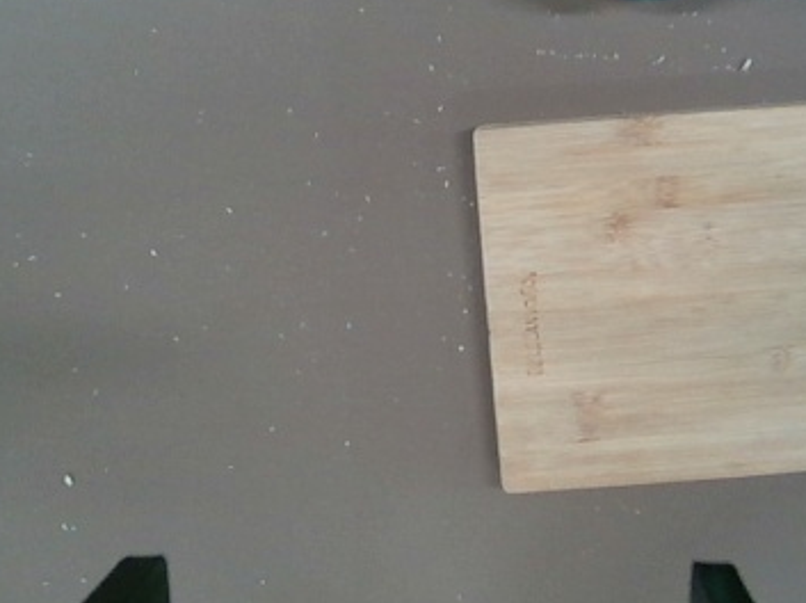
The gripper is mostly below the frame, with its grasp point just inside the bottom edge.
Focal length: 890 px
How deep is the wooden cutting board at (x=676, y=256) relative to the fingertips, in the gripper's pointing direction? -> 0.367 m
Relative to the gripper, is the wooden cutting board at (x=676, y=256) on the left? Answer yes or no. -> no
